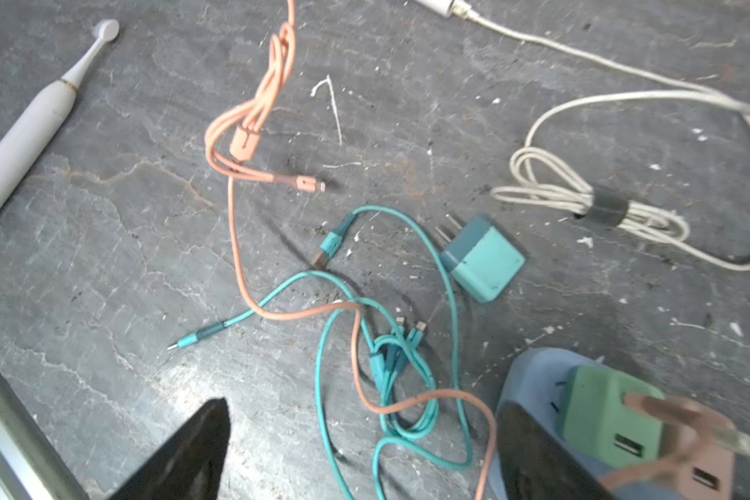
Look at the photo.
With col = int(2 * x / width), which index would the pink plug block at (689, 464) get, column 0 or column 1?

column 1

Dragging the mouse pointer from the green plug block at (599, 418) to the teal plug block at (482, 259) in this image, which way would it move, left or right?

left

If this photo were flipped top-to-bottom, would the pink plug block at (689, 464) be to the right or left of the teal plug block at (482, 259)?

right

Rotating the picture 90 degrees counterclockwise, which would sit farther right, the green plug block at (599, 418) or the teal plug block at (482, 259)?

the green plug block

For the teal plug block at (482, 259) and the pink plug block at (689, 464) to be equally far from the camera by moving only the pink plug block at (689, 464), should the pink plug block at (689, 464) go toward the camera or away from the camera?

away from the camera

